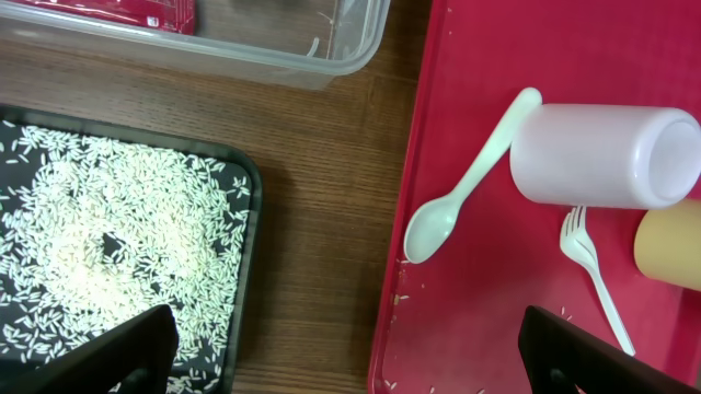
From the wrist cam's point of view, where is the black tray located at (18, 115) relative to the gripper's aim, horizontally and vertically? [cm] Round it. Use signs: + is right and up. [-20, 2]
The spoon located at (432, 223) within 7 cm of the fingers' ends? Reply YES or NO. NO
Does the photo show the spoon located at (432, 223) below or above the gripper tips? above
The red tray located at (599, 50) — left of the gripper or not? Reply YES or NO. NO
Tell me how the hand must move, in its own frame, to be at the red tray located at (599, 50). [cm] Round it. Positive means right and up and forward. [20, 5, 23]
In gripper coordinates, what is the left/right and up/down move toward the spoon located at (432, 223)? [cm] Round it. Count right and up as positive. [6, -6]
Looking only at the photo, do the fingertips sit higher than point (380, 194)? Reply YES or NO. NO
